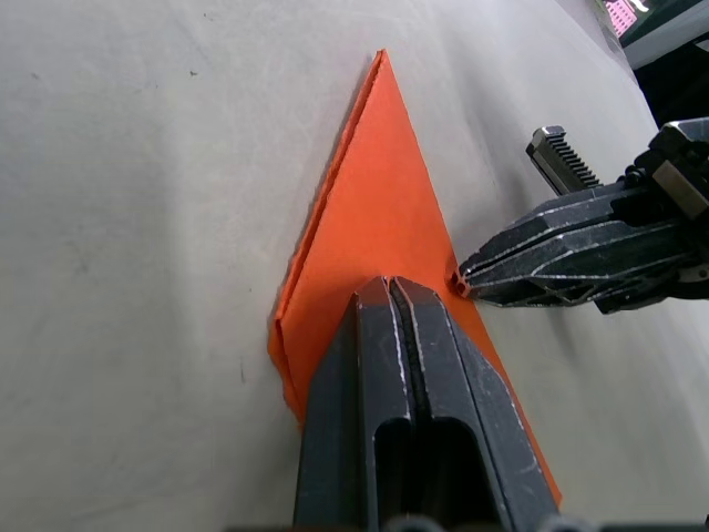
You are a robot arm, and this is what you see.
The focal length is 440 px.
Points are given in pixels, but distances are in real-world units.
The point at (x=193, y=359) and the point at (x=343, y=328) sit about 2.7 cm from each other.
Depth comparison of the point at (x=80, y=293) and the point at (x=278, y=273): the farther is the point at (x=278, y=273).
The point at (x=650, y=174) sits 14.4 cm from the camera.
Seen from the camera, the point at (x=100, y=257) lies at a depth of 7.1 cm.
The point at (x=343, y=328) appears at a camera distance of 8.1 cm.
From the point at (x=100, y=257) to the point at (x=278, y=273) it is 3.3 cm.
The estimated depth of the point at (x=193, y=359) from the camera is 7.6 cm.
